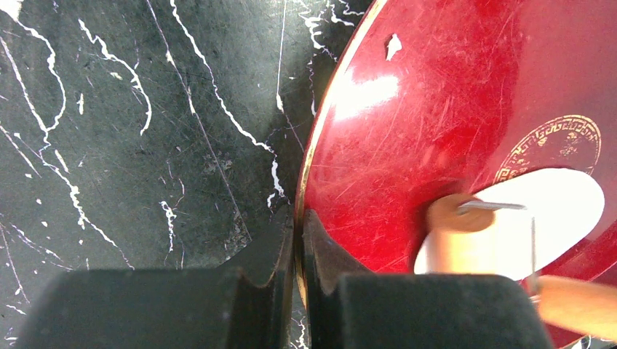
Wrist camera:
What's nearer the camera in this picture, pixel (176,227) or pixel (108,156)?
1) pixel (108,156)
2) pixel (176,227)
1
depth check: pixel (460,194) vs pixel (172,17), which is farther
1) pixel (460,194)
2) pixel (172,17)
1
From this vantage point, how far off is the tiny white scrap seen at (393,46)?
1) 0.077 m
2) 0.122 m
2
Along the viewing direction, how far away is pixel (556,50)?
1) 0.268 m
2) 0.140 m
2
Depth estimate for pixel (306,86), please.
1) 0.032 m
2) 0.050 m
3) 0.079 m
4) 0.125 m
4
